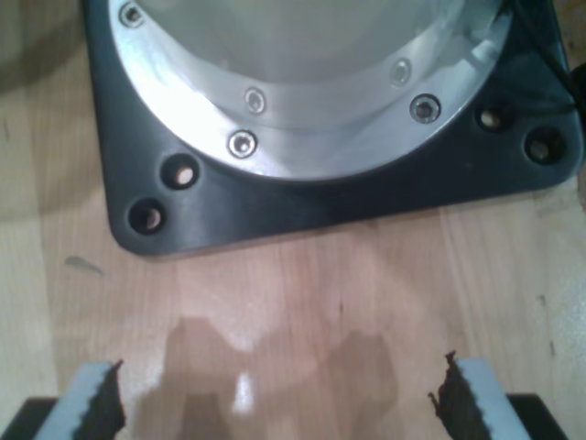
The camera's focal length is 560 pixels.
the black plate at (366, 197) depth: 6.7in
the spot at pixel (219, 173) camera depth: 6.8in
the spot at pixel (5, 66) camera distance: 7.5in
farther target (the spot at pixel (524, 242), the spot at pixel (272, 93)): the spot at pixel (524, 242)
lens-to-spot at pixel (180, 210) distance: 6.8in
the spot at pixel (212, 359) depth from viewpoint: 6.8in
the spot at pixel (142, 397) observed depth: 6.8in
